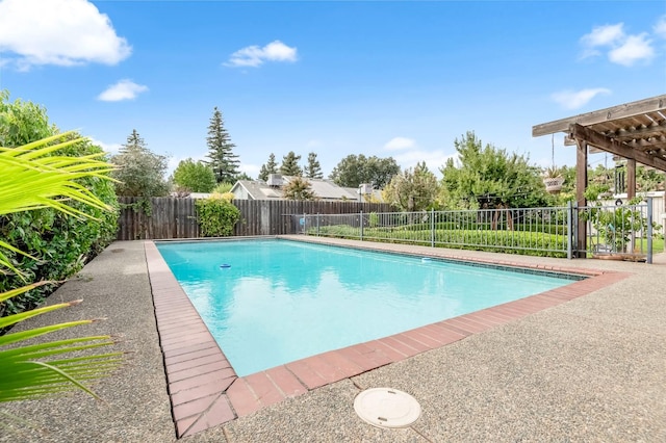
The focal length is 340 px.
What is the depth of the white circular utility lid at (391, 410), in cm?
171.0
